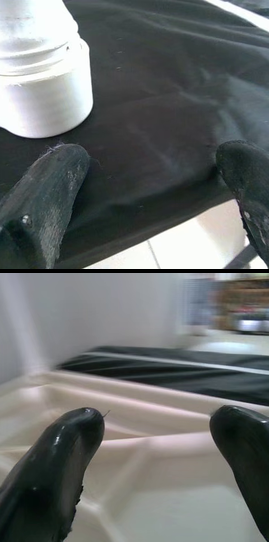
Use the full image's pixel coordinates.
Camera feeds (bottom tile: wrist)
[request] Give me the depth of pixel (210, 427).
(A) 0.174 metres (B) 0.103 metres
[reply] B
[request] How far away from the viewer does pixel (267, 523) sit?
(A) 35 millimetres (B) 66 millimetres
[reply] B
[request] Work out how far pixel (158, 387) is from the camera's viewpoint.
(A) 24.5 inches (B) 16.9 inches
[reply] B
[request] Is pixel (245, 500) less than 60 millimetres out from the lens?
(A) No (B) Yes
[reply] A
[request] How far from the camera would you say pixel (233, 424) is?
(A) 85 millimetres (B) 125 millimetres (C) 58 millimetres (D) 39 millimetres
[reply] A
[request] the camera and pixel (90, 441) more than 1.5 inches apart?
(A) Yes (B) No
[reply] A
